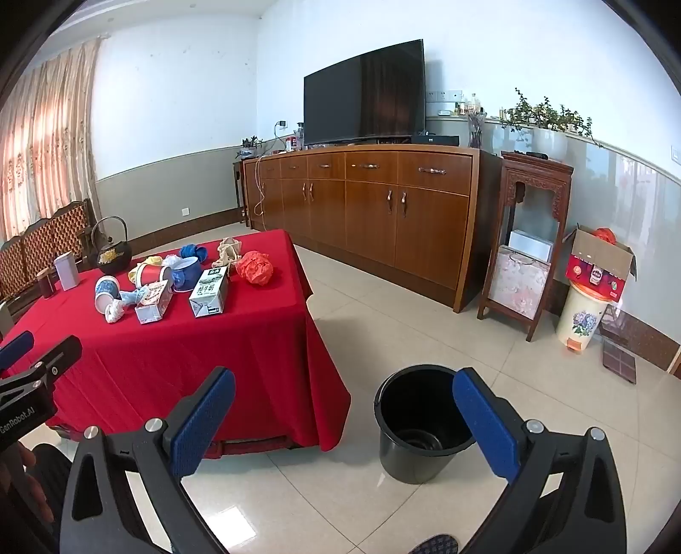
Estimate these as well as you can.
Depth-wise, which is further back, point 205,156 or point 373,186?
That would be point 205,156.
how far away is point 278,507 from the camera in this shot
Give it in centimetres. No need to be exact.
Its depth is about 47 centimetres.
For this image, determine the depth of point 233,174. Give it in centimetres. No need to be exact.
Maybe 270 centimetres.
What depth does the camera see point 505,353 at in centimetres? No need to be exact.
It's roughly 92 centimetres from the lens.
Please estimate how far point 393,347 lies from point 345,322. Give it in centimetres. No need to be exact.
Estimated: 26 centimetres.
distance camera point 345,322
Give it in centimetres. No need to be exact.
Around 116 centimetres.
